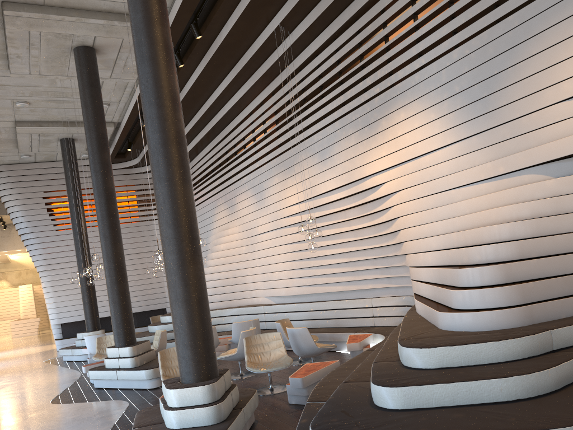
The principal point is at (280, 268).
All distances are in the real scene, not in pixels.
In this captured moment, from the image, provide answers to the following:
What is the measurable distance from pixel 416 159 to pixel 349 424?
14.1ft

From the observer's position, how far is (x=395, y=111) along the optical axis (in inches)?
267

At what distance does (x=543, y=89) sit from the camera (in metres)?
4.92

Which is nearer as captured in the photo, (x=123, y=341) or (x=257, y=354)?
(x=257, y=354)

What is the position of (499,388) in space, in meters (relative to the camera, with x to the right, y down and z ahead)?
(1.47, 0.81, 3.32)

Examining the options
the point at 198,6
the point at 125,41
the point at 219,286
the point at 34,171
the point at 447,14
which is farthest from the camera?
the point at 34,171

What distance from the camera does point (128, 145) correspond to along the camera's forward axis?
1444cm

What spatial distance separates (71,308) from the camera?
53.6 feet

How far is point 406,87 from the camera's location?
6.54m

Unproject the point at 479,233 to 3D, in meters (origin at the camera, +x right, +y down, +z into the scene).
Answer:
(2.01, -0.35, 4.98)

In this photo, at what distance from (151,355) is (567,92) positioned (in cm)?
732

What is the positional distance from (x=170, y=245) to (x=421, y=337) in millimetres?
2429

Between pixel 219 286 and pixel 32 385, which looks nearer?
pixel 32 385

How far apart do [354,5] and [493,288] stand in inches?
201

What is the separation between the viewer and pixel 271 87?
991 cm

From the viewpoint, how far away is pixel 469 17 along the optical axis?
5536mm

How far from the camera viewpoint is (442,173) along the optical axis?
20.3ft

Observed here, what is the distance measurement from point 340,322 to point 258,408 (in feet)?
12.5

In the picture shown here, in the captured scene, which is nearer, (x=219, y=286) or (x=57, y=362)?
(x=219, y=286)

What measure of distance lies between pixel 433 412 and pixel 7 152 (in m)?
14.9

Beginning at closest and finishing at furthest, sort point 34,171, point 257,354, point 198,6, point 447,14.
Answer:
point 447,14 → point 257,354 → point 198,6 → point 34,171

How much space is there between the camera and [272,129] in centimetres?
1011

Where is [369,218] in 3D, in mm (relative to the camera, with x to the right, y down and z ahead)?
(1446, -815, 8081)
